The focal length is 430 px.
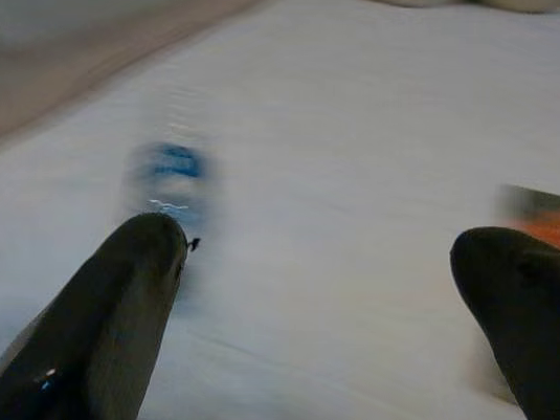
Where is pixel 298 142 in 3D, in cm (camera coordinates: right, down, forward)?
(2.1, -7.5, 47.5)

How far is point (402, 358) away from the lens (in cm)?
26.8

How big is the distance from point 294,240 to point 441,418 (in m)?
0.16

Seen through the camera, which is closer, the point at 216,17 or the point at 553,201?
the point at 553,201

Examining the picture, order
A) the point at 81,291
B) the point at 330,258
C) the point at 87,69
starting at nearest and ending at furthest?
the point at 81,291
the point at 330,258
the point at 87,69

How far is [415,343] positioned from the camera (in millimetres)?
273

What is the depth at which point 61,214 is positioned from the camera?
37.1 cm

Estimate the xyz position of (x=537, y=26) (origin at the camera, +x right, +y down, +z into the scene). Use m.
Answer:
(0.552, -0.393, 0.891)

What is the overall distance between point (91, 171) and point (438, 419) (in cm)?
36.5

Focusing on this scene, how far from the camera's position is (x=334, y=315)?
0.29 m

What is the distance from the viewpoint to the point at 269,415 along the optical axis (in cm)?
26.9

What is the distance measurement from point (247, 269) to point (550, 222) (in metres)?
0.25

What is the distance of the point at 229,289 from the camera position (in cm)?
31.0

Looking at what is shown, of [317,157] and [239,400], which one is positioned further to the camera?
[317,157]

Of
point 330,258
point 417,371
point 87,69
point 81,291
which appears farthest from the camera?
point 87,69

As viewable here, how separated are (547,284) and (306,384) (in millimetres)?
226

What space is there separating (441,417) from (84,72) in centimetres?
58.3

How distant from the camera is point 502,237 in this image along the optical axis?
88 mm

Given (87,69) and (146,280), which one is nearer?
(146,280)

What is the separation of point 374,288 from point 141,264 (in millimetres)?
251

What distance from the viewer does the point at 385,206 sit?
38.1 cm

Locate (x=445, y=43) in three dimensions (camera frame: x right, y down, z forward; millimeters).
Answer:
(322, -324, 814)

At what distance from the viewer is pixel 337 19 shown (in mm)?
933
